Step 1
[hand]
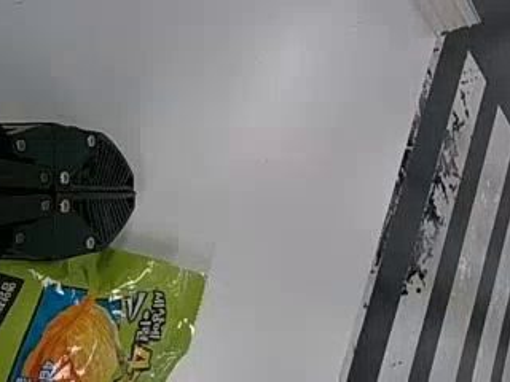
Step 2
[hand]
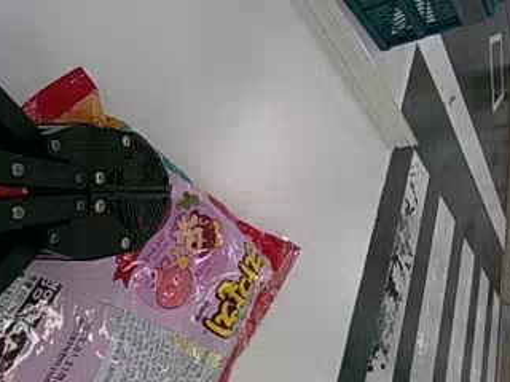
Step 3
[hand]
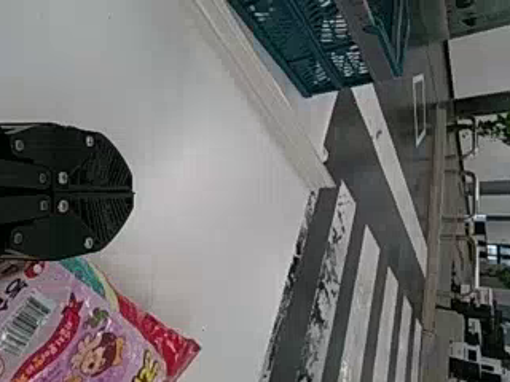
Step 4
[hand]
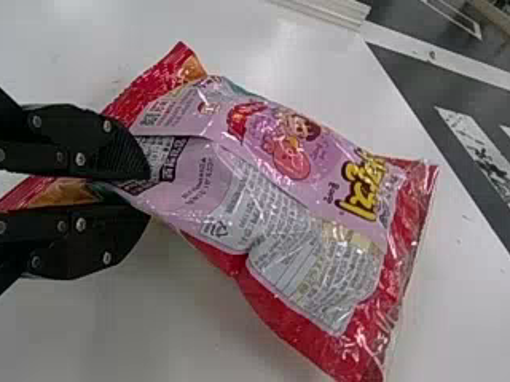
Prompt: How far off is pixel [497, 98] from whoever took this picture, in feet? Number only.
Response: 11.1

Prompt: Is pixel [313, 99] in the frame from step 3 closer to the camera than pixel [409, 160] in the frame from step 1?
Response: Yes.

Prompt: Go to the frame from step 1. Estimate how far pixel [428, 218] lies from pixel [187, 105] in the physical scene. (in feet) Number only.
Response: 7.4

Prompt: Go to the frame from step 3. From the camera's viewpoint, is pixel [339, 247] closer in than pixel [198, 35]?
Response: No.

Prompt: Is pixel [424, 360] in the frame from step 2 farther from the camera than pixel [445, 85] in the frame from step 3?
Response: No.

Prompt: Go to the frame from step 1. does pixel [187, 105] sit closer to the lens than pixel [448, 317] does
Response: Yes.

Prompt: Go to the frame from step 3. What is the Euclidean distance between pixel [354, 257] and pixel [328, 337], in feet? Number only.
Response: 2.6

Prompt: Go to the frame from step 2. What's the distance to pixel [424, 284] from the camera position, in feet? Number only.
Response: 9.0

